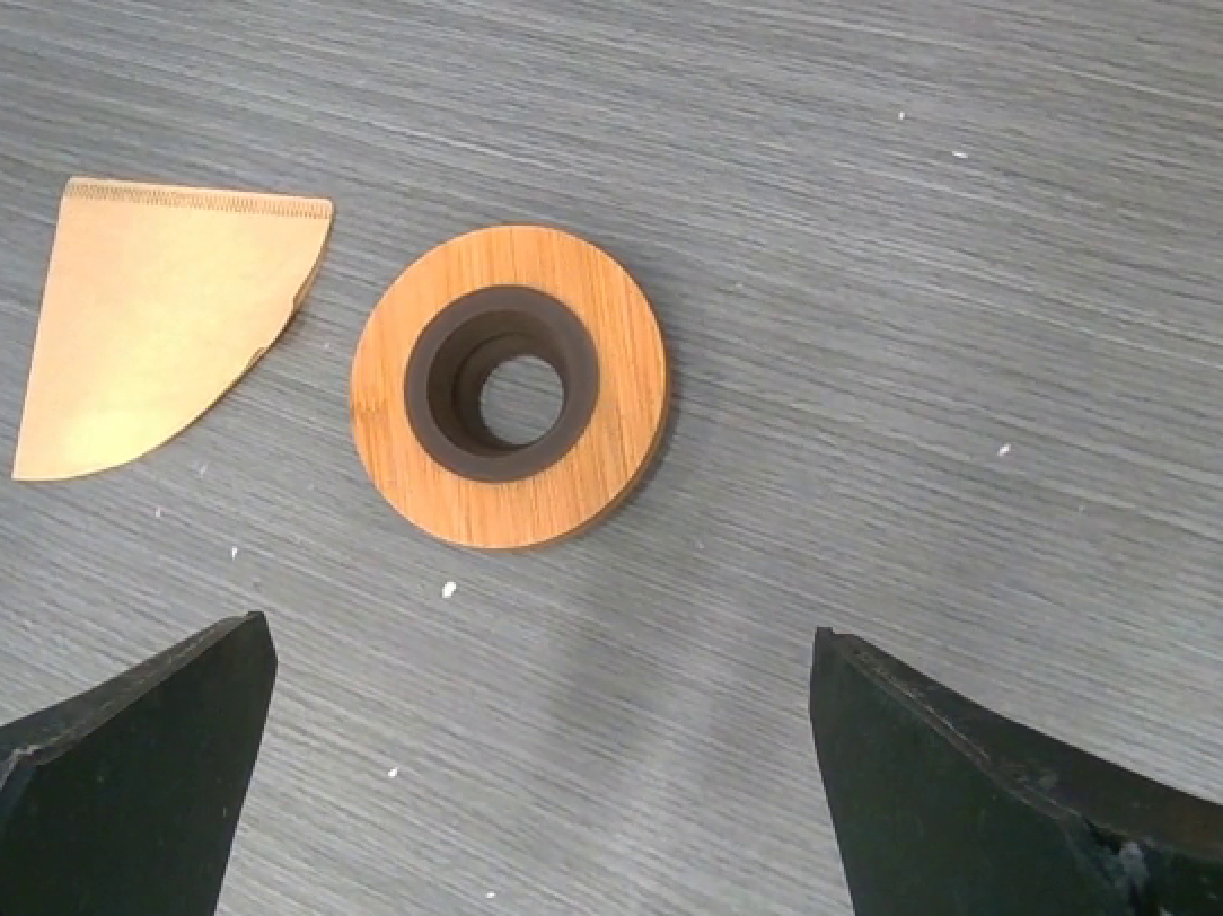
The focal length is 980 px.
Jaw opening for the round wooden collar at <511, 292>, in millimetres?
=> around 99 millimetres
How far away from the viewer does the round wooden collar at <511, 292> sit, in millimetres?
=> around 296 millimetres
